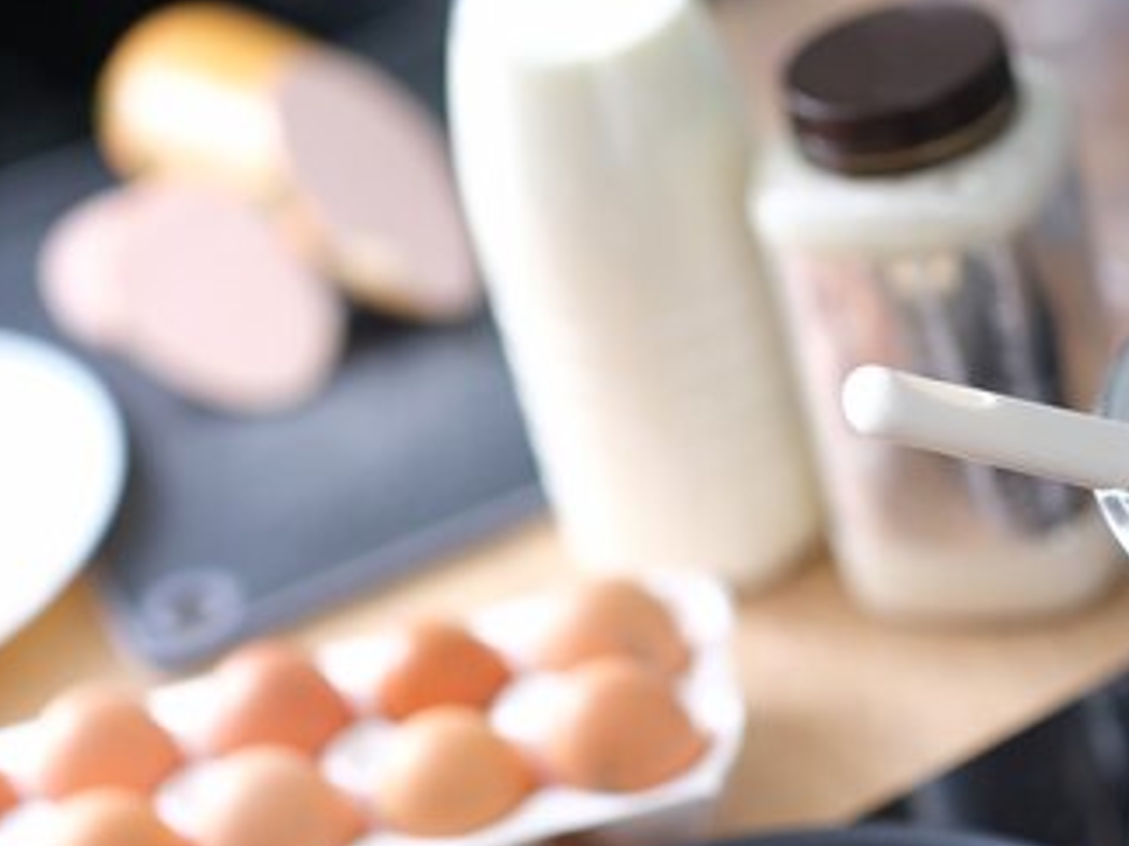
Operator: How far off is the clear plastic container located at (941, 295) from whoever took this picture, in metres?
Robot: 1.31
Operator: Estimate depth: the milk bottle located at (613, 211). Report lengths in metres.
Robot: 1.34
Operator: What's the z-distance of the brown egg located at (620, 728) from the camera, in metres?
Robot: 1.28
